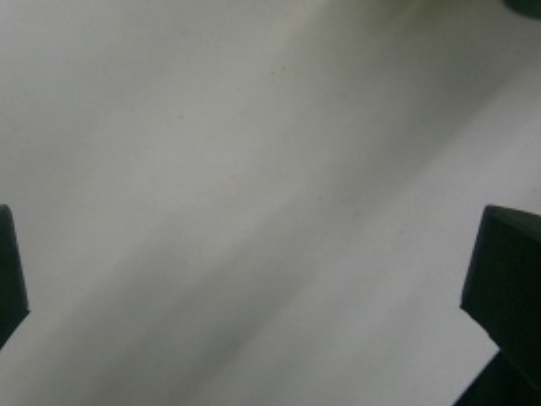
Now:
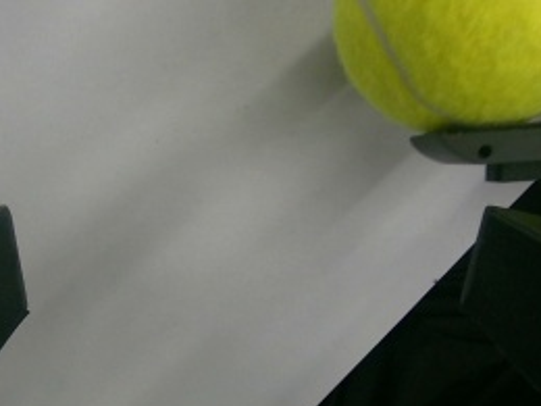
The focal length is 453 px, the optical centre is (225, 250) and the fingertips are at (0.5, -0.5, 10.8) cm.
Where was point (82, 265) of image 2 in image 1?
[107, 270]
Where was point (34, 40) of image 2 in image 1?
[37, 18]
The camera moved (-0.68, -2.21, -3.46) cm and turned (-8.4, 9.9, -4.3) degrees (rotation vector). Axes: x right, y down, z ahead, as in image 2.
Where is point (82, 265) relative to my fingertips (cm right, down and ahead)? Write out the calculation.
Same point in image 1: (107, 270)
Lens distortion: small
With the camera's turn undone = (107, 270) rotated by (8.4, -9.9, 4.3) degrees = (19, 190)
Disparity in y = 190 − 265 = -75 px
Pixels from centre = 190 − 250 = -60 px
Depth = (focal length × move down − pixels from centre × move ahead) ÷ disparity = (453 × (-2.21) − (-60) × (-3.46)) ÷ (-75) = (-1001.13 − 207.6) ÷ (-75) = -1208.73 ÷ (-75) = 16.1 cm
Right of the camera = (x − centre x) × depth ÷ focal length = (82 − 225) × 16.1 ÷ 453 = -5.1 cm
Down from the camera = (y − centre y) × depth ÷ focal length = (265 − 250) × 16.1 ÷ 453 = 0.5 cm
From the fingertips = (right, down, depth) − fingertips = (-5.1, 0.5, 16.1) − (0.5, -0.5, 10.8) = (-5.6, 1.0, 5.3) cm
Between the fingers? no
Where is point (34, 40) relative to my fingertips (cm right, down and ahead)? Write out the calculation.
Same point in image 1: (37, 18)
Lens distortion: small
With the camera's turn undone = (37, 18) rotated by (8.4, -9.9, 4.3) degrees = (-64, -122)
Disparity in y = -122 − 40 = -162 px
Pixels from centre = -122 − 250 = -372 px
Depth = (focal length × move down − pixels from centre × move ahead) ÷ disparity = (453 × (-2.21) − (-372) × (-3.46)) ÷ (-162) = (-1001.13 − 1287.12) ÷ (-162) = -2288.25 ÷ (-162) = 14.1 cm
Right of the camera = (x − centre x) × depth ÷ focal length = (34 − 225) × 14.1 ÷ 453 = -5.9 cm
Down from the camera = (y − centre y) × depth ÷ focal length = (40 − 250) × 14.1 ÷ 453 = -6.5 cm
From the fingertips = (right, down, depth) − fingertips = (-5.9, -6.5, 14.1) − (0.5, -0.5, 10.8) = (-6.4, -6.0, 3.3) cm
Between the fingers? no
